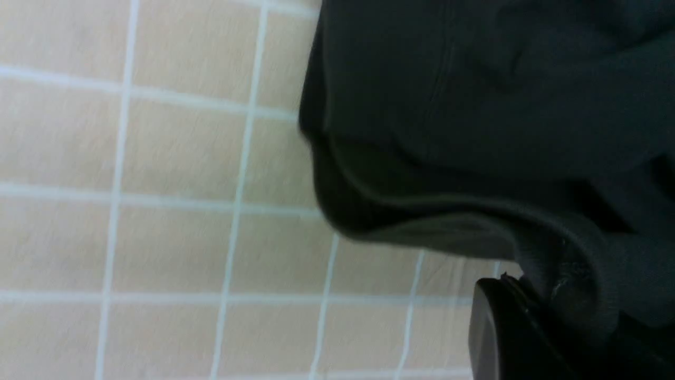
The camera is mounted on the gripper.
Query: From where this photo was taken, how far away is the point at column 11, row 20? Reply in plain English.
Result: The depth of the point at column 11, row 20 is 0.171 m.
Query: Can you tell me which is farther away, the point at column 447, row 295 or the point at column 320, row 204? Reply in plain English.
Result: Of the point at column 447, row 295 and the point at column 320, row 204, the one farther from the camera is the point at column 447, row 295.
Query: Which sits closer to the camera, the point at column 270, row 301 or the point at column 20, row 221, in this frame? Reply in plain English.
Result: Comparing the point at column 270, row 301 with the point at column 20, row 221, the nearer to the camera is the point at column 20, row 221.
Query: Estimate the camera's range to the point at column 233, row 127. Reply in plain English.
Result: Looking through the camera, the point at column 233, row 127 is about 0.205 m away.
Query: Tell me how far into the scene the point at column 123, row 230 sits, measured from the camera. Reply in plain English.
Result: From the lens, the point at column 123, row 230 is about 0.199 m away.
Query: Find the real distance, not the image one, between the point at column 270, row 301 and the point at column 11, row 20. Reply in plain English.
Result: Between the point at column 270, row 301 and the point at column 11, row 20, the distance is 0.153 m.
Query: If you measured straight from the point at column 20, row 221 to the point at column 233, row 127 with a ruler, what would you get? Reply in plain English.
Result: The point at column 233, row 127 lies at a distance from the point at column 20, row 221 of about 0.090 m.
